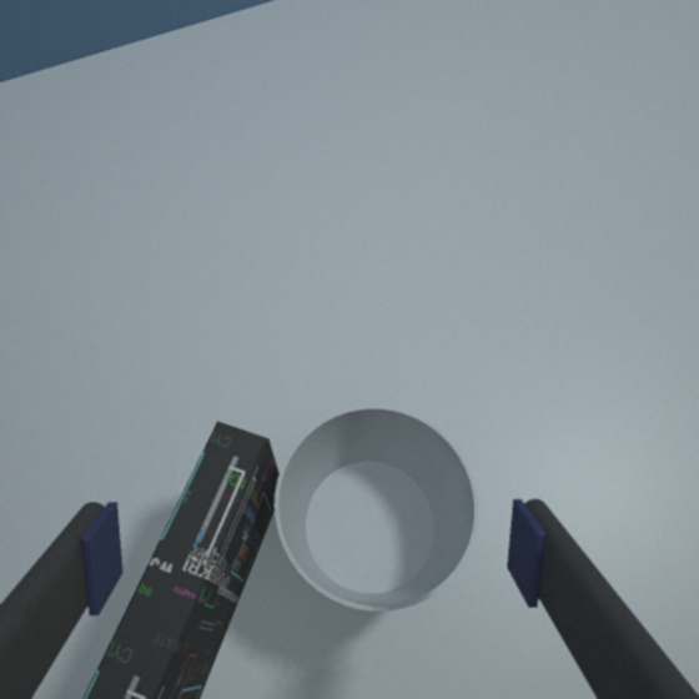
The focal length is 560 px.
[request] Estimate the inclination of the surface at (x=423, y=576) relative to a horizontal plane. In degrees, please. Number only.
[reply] 75
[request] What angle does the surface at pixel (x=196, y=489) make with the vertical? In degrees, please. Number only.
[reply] 90
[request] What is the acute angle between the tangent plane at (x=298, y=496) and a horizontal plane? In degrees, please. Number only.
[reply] 77
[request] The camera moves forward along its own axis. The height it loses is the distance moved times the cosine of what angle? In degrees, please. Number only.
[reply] 29
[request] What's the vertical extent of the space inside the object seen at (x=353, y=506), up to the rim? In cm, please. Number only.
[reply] 3.4
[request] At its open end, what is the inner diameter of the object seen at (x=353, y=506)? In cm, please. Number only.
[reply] 5.6
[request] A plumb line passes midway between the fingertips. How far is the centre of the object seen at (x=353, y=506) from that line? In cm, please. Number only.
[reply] 2.3
